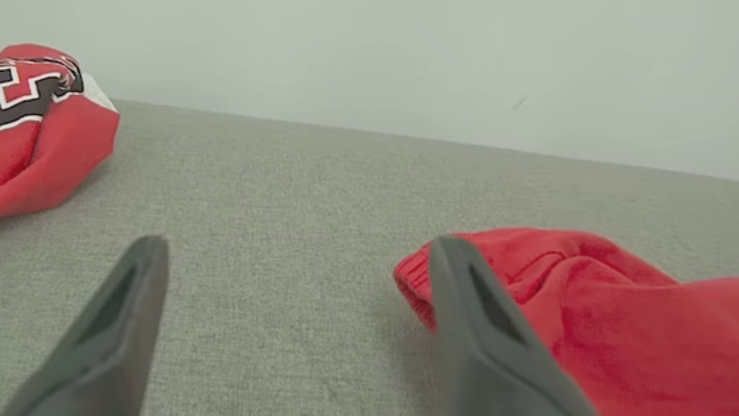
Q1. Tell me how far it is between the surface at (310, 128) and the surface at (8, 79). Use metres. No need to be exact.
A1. 0.21 meters

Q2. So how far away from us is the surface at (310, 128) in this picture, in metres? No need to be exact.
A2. 0.47 meters

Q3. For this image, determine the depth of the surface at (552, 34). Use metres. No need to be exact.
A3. 0.64 meters

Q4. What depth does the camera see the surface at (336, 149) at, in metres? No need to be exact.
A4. 0.43 meters

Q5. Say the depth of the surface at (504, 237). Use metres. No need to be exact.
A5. 0.27 meters

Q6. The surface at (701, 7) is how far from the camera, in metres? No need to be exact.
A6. 0.65 meters

